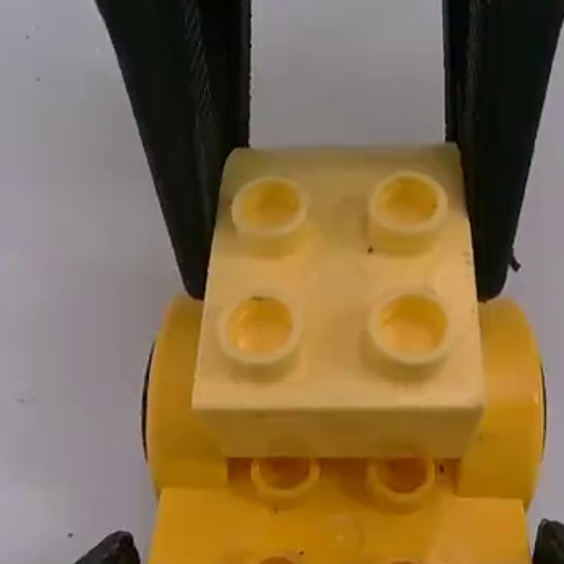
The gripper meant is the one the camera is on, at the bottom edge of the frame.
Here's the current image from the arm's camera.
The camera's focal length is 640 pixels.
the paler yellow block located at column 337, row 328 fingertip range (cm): 4.0
